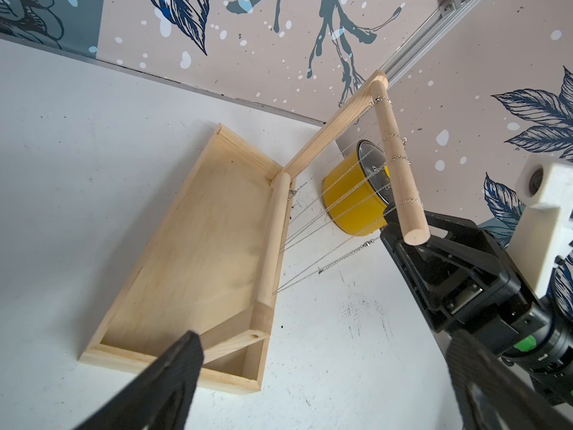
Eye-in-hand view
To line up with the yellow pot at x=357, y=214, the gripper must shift right.
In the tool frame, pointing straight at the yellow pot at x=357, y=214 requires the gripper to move down.
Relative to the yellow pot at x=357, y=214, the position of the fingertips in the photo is lower.
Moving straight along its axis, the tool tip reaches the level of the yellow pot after 37.2 cm.
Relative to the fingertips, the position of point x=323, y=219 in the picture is higher.
